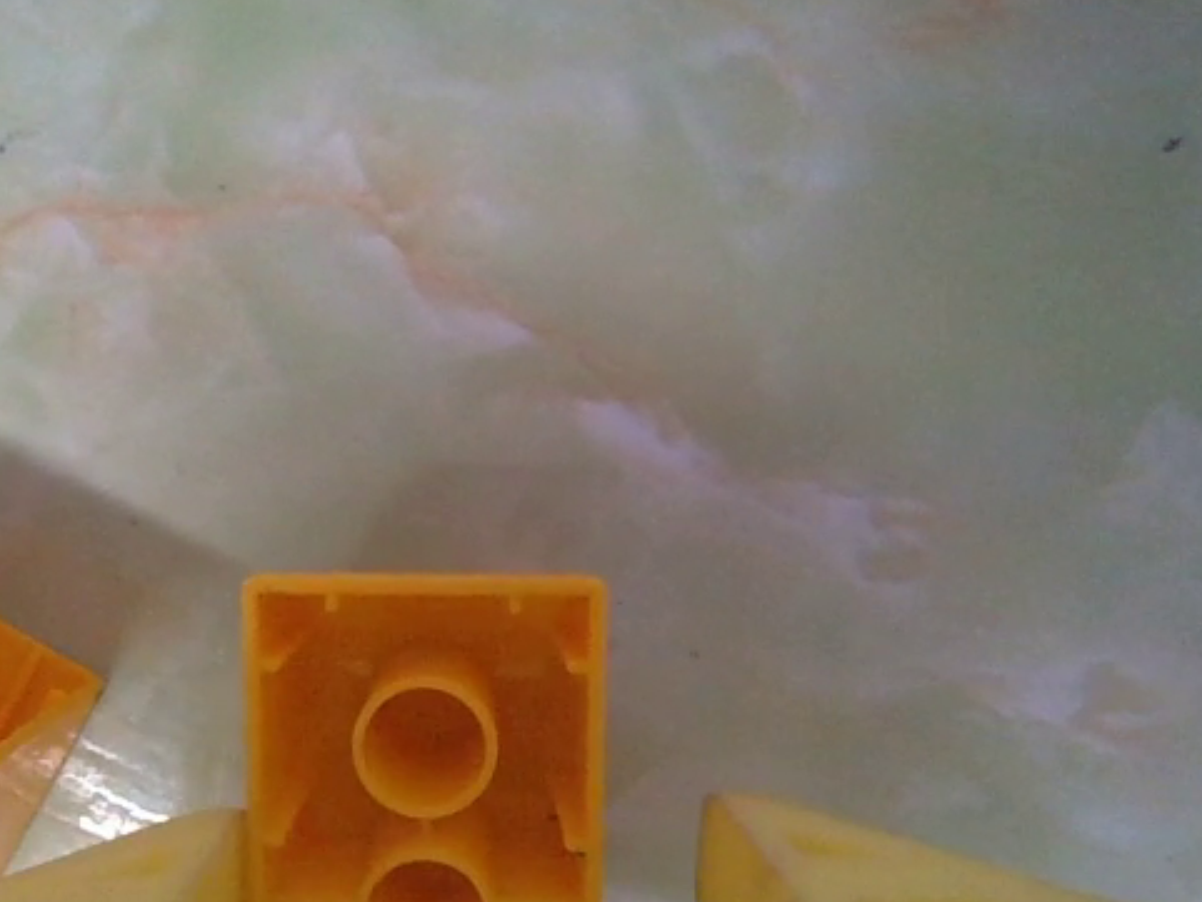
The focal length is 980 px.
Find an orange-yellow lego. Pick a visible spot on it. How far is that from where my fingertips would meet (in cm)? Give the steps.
Where the fingertips would meet: at (477, 847), depth ≈ 9.3 cm
Orange-yellow lego: at (421, 708), depth ≈ 9.1 cm
Ahead = object depth - fingertip depth = 9.1 - 9.3 = -0.2 cm
Right of the fingertips ≈ -0.5 cm
Down from the fingertips ≈ -1.4 cm
Straight-line distance = √(ahead² + right² + down²) = √((-0.2)² + (-0.5)² + (-1.4)²) = 1.5 cm
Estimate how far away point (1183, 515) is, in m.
0.105
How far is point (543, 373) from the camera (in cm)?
10.6
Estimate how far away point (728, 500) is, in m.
0.106
